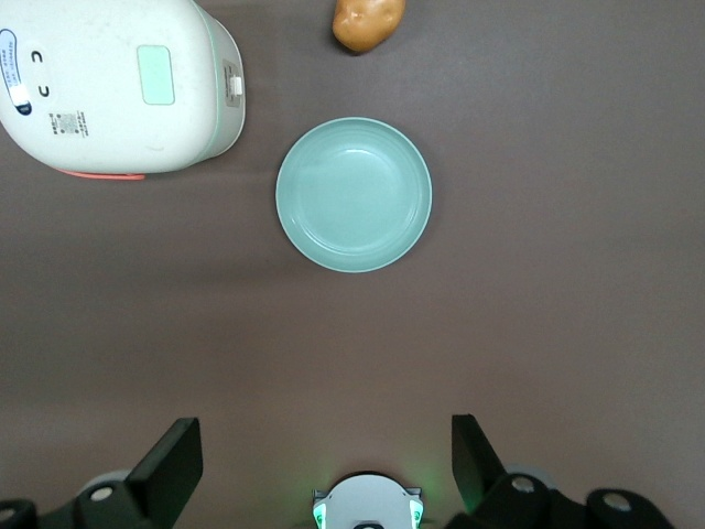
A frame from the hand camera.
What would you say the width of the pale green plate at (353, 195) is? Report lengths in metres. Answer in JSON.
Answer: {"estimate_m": 0.199}
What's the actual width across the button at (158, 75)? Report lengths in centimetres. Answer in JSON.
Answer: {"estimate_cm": 2.5}
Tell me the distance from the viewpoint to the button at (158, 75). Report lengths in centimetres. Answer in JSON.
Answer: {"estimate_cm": 34.4}
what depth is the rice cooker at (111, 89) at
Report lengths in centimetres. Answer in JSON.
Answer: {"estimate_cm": 34.6}
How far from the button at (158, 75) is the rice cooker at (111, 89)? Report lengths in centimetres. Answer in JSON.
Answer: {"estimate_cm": 4.1}
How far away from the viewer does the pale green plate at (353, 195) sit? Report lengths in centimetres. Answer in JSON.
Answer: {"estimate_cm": 55.5}
